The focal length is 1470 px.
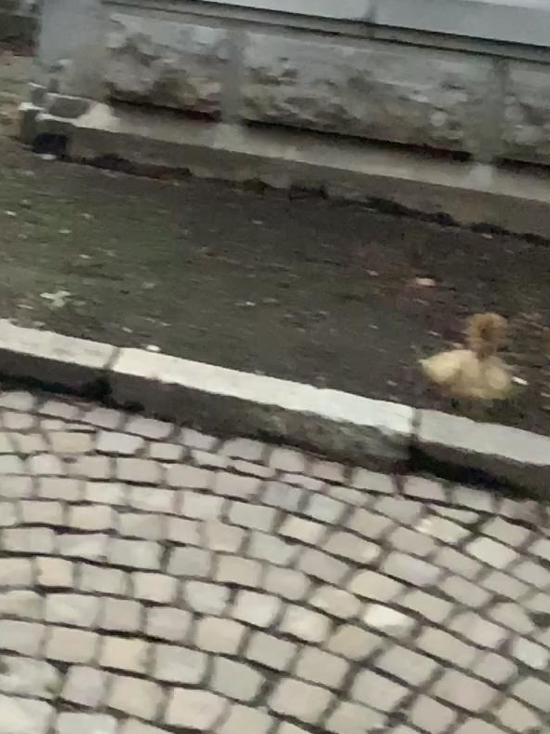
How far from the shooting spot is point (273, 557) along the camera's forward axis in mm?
2983

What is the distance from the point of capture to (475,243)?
467 cm

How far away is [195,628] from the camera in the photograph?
8.92ft

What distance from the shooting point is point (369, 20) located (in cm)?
481

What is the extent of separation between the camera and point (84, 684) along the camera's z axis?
252 centimetres

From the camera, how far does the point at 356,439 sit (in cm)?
344

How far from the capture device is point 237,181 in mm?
4932

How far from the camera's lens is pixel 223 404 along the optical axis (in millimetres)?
3471

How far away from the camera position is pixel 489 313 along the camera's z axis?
13.0ft
